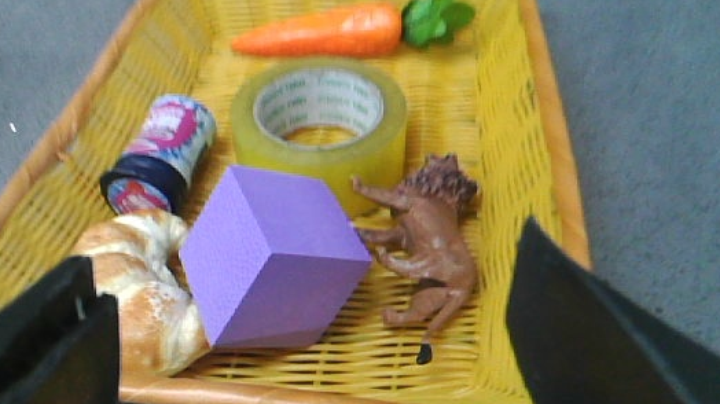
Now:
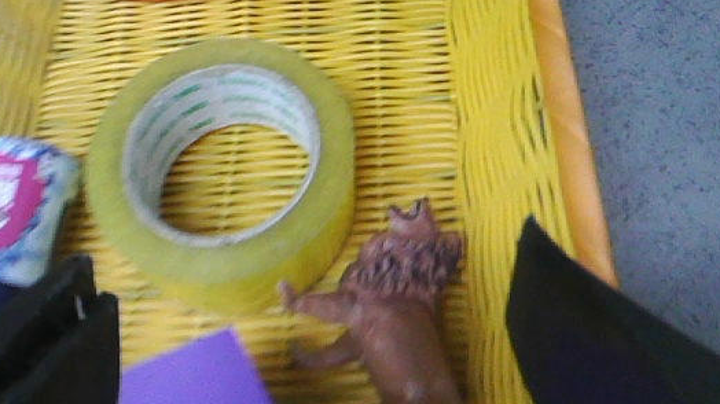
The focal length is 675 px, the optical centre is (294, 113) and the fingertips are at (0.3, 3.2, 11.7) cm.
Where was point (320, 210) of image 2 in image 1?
[383, 138]
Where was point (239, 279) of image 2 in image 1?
[327, 167]
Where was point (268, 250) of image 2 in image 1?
[347, 154]
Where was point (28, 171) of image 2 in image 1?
[188, 113]
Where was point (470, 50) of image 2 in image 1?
[490, 89]
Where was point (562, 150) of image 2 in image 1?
[544, 108]
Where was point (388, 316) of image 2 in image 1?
[424, 202]
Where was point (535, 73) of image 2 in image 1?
[529, 77]
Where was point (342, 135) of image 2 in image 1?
[398, 107]
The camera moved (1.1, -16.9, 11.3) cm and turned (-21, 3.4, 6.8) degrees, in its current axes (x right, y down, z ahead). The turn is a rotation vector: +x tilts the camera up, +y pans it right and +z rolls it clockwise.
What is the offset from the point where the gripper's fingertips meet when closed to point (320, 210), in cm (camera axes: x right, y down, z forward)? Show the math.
In image 1: (383, 138)
Lens distortion: small
Corrected for the turn = (383, 138) rotated by (21, -3.4, -6.8) degrees = (333, -126)
Parallax in y = -126 - 210 = -336 px
Pixels from centre = -126 - 113 = -239 px
Depth = (focal length * move down - pixels from centre * move ahead) / parallax = (675 * (-16.9) - (-239) * 11.3) / (-336) = (-11407.5 - (-2700.7)) / (-336) = -8706.8 / (-336) = 25.9 cm
Right of the camera = (x - centre x) * depth / focal length = (320 - 294) * 25.9 / 675 = 1.0 cm
Down from the camera = (y - centre y) * depth / focal length = (210 - 113) * 25.9 / 675 = 3.7 cm
From the fingertips = (right, down, depth) - fingertips = (1.0, 3.7, 25.9) - (0.3, 3.2, 11.7) = (0.7, 0.5, 14.2) cm
Between the fingers? no
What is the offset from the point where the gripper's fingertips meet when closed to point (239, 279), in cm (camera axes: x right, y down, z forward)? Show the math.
In image 1: (327, 167)
Lens distortion: small
Corrected for the turn = (327, 167) rotated by (21, -3.4, -6.8) degrees = (278, -87)
Parallax in y = -87 - 279 = -366 px
Pixels from centre = -87 - 113 = -200 px
Depth = (focal length * move down - pixels from centre * move ahead) / parallax = (675 * (-16.9) - (-200) * 11.3) / (-366) = (-11407.5 - (-2260)) / (-366) = -9147.5 / (-366) = 25.0 cm
Right of the camera = (x - centre x) * depth / focal length = (239 - 294) * 25.0 / 675 = -2.0 cm
Down from the camera = (y - centre y) * depth / focal length = (279 - 113) * 25.0 / 675 = 6.1 cm
From the fingertips = (right, down, depth) - fingertips = (-2.0, 6.1, 25.0) - (0.3, 3.2, 11.7) = (-2.3, 2.9, 13.3) cm
Between the fingers? no
